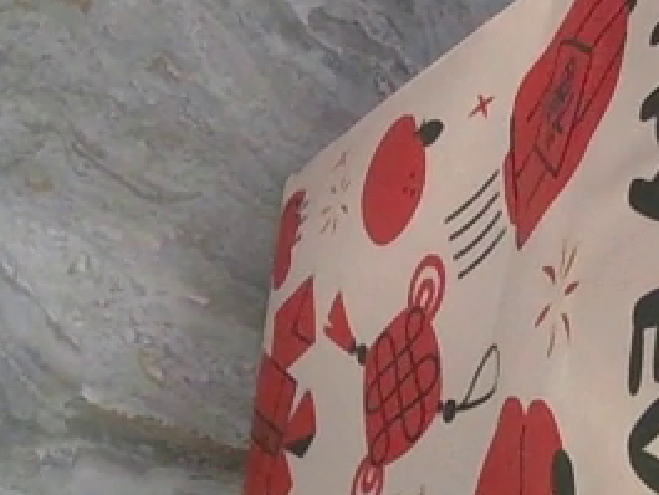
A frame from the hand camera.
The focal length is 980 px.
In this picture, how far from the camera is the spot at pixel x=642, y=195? The depth is 136 mm.
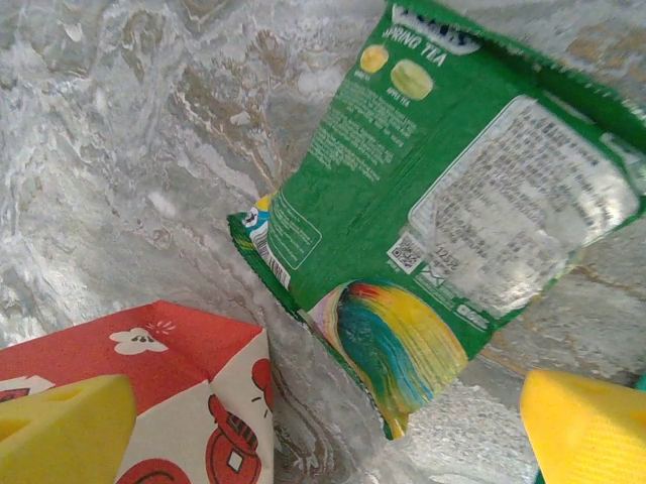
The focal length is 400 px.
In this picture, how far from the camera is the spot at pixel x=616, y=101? The depth is 119 mm.
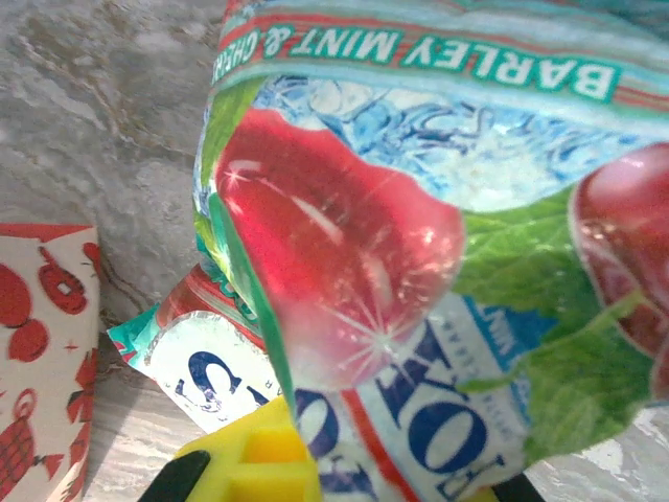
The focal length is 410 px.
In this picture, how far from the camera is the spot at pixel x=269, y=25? The depth is 71 mm.
